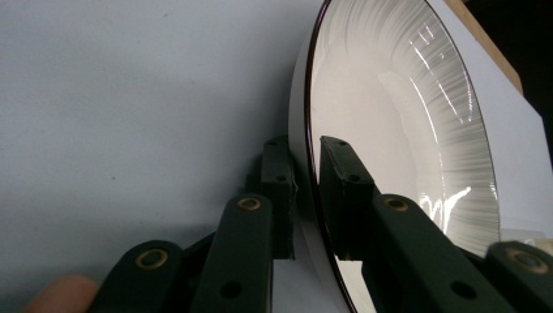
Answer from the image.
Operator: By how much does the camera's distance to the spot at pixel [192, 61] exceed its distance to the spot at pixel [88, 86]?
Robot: 2.0 centimeters
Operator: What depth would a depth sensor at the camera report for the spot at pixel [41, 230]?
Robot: 6.3 centimeters
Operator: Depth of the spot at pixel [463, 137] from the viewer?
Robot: 18.9 centimeters
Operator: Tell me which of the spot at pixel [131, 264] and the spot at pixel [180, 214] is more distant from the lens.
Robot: the spot at pixel [180, 214]
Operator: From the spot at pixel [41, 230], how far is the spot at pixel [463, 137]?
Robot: 22.2 centimeters
